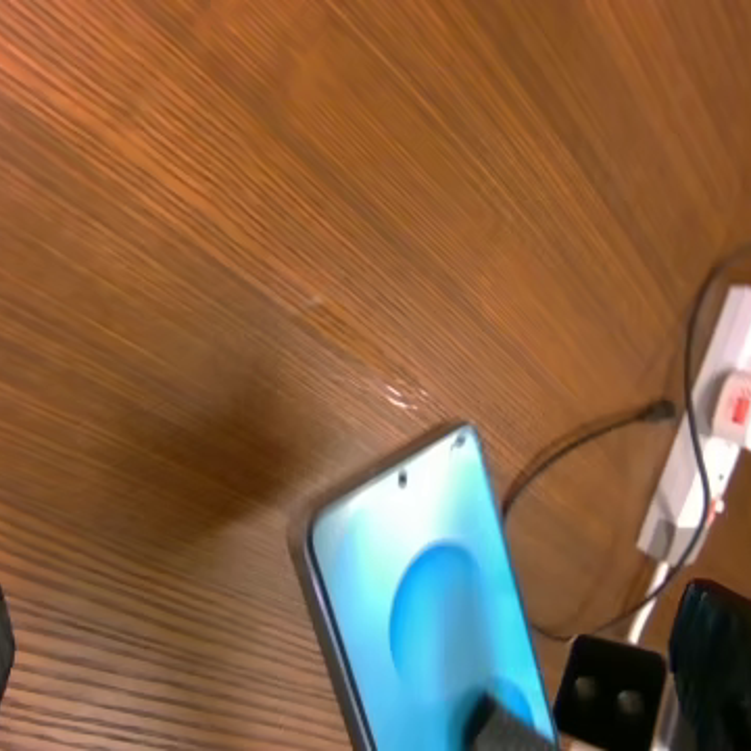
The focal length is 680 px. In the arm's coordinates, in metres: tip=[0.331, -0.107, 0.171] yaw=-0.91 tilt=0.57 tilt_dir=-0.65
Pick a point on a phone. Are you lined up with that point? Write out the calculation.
Phone: at (407, 576)
Where the gripper would land: (72, 332)
Error right in the image ≈ 0.051 m
Error up in the image ≈ -0.041 m
Image right, in the arm's axes = (cos(yaw), sin(yaw)) = (cos(-0.91), sin(-0.91)) = (0.614, -0.790)
Image up, in the arm's axes = (-sin(yaw), cos(yaw)) = (0.790, 0.614)
Move = error right · image right + error up · image up = 0.051 · (0.614, -0.790) + (-0.041) · (0.790, 0.614) = (-0.001, -0.065) m
New position = tip + move = (0.331, -0.107) + (-0.001, -0.065) = (0.330, -0.172) m
Distance to move = √((-0.001)² + (-0.065)²) = 0.065 m
Lined up (within 0.02 m)? 0.065 ≥ 0.02, so no
